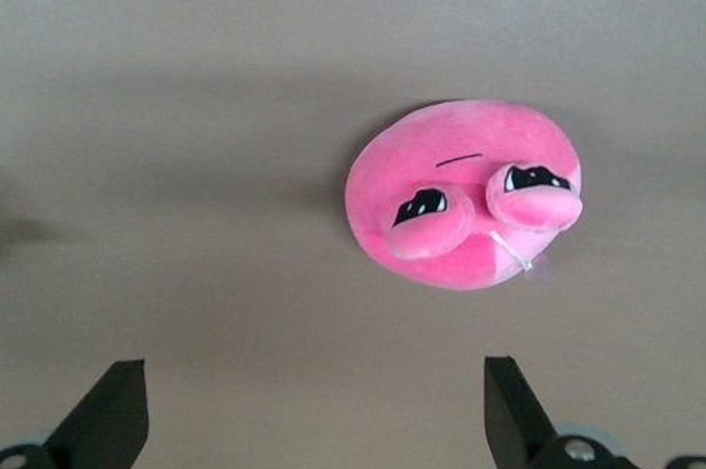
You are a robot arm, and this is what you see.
Looking through the camera, the pink toy at <458, 195> is about 374 mm away.
In the wrist camera image, pointing straight at the pink toy at <458, 195> requires the gripper to move up.
Relative to the gripper, the pink toy at <458, 195> is on the right.
